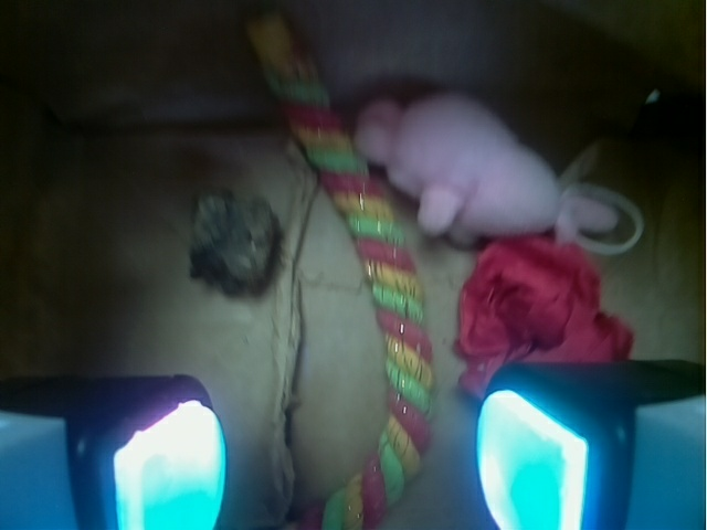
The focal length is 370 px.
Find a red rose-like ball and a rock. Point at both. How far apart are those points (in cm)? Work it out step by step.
Red rose-like ball: pixel (530, 304), depth: about 11.1 cm
Rock: pixel (234, 243), depth: about 12.0 cm
Gap across the image: about 9.6 cm
Depth gap = 12.0 - 11.1 = 0.9 cm
Straight-line distance = sqrt(gap across the image^2 + depth gap^2) = sqrt(9.6^2 + 0.9^2) = 9.6 cm
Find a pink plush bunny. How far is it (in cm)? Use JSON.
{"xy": [464, 166], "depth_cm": 12.6}
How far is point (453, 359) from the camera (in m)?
0.142
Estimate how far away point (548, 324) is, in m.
0.105
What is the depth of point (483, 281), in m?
0.130
